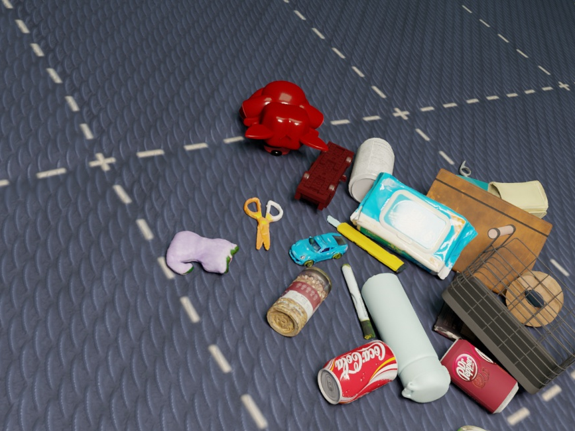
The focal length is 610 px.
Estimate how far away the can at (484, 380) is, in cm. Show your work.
Opposite edges: (446, 351), (510, 401)
Physical span parallel to the image plane ≈ 12.3 cm
Span in pixels = √((510 − 446)² + (401 − 351)²) = 81 px
Distance = focal length × physical span / span in pixels = 610 × 12.3 / 81 = 92.6 cm
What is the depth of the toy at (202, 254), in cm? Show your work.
Opposite edges: (167, 249), (229, 263)
Physical span parallel to the image plane ≈ 9.7 cm
Span in pixels = √((229 − 167)² + (263 − 249)²) = 64 px
Distance = focal length × physical span / span in pixels = 610 × 9.7 / 64 = 92.5 cm
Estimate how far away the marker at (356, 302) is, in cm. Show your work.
Opposite edges: (345, 264), (371, 339)
Physical span parallel to the image plane ≈ 12.9 cm
Span in pixels = √((371 − 345)² + (339 − 264)²) = 79 px
Distance = focal length × physical span / span in pixels = 610 × 12.9 / 79 = 99.6 cm
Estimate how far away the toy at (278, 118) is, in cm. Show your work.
Opposite edges: (241, 117), (323, 117)
Physical span parallel to the image plane ≈ 15.8 cm
Span in pixels = 323 − 241 = 82 px
Distance = focal length × physical span / span in pixels = 610 × 15.8 / 82 = 117.5 cm
